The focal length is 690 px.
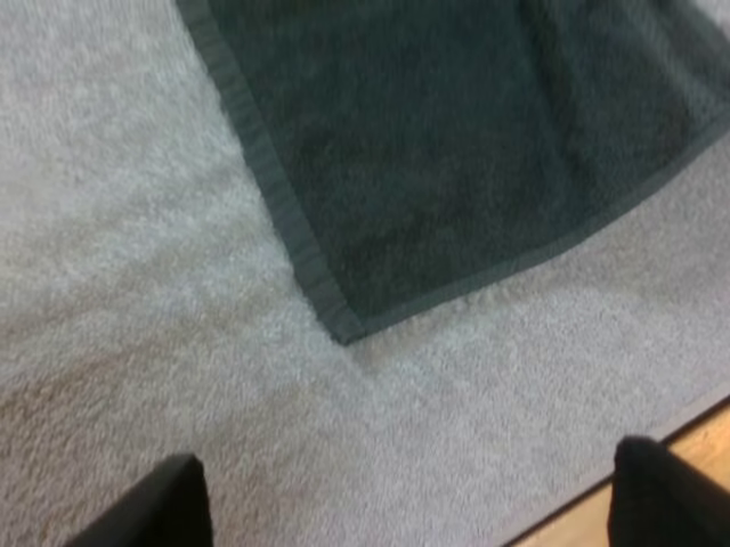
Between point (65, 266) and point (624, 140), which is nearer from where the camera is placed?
point (65, 266)

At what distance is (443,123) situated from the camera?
13.28 inches

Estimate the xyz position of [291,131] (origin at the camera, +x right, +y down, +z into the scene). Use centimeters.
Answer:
(-4.1, -7.2, 32.3)

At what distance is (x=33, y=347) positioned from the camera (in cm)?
29.3

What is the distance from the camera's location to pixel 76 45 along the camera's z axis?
0.312m

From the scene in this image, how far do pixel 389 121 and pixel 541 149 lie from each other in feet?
0.251

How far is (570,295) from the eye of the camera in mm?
340

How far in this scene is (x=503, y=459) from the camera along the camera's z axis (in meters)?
0.324

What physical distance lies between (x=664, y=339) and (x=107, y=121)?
28.2cm

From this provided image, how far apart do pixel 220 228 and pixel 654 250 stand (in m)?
0.213

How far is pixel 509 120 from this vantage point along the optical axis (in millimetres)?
343

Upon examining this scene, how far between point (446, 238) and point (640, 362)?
11.4cm

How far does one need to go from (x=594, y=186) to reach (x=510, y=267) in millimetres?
60

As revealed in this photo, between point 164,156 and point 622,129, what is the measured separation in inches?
8.67

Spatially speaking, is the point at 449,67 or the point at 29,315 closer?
the point at 29,315

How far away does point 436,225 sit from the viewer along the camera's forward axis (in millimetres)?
330

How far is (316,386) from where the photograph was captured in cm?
31.2

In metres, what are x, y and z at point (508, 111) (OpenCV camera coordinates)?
(0.063, -0.086, 0.343)

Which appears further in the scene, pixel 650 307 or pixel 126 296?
pixel 650 307

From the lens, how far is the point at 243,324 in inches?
12.19

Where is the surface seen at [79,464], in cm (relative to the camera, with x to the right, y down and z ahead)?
(-12.5, 7.4, 29.1)
